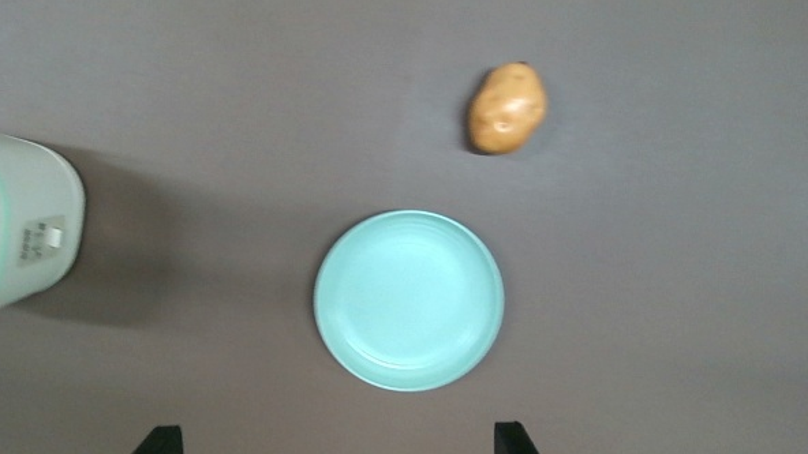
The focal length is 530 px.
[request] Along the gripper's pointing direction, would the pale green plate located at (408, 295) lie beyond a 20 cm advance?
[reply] yes
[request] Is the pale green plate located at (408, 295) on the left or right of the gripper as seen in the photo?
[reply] right
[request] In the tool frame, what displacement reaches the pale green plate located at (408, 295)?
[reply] right by 4.2 cm / down by 6.2 cm / forward by 41.4 cm
